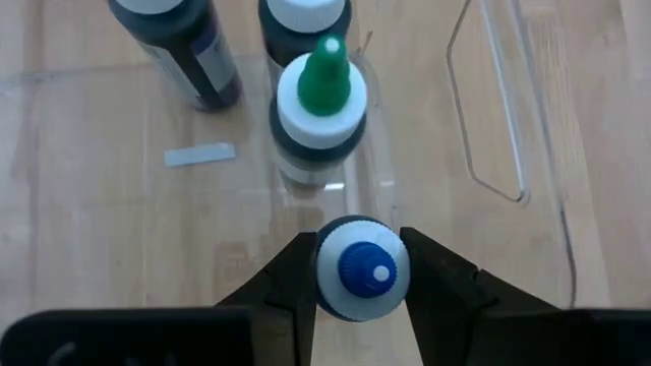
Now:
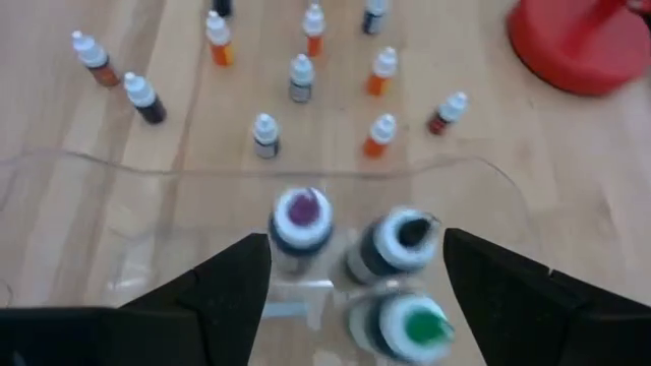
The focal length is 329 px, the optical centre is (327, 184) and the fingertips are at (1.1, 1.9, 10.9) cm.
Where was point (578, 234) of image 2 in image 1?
[571, 45]
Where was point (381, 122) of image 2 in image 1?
out of view
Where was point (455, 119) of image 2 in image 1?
out of view
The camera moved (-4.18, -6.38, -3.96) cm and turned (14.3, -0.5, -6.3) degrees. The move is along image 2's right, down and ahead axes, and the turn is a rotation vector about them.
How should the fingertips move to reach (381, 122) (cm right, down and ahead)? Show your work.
In image 1: out of view, so can't triangulate
Depth ≈ 24.8 cm
Right of the camera = (x - centre x) × depth / focal length = (381 - 327) × 24.8 / 329 = 4.1 cm
Down from the camera = (y - centre y) × depth / focal length = (122 - 184) × 24.8 / 329 = -4.7 cm
Offset = (right, down, depth) - fingertips = (4.1, -4.7, 24.8) - (1.1, 1.9, 10.9) = (3.0, -6.6, 13.9) cm
Between the fingers? no
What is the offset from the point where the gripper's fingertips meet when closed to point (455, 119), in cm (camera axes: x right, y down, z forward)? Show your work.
In image 1: out of view, so can't triangulate
Depth ≈ 27.6 cm
Right of the camera = (x - centre x) × depth / focal length = (455 - 327) × 27.6 / 329 = 10.7 cm
Down from the camera = (y - centre y) × depth / focal length = (119 - 184) × 27.6 / 329 = -5.5 cm
Offset = (right, down, depth) - fingertips = (10.7, -5.5, 27.6) - (1.1, 1.9, 10.9) = (9.6, -7.4, 16.7) cm
Between the fingers? no
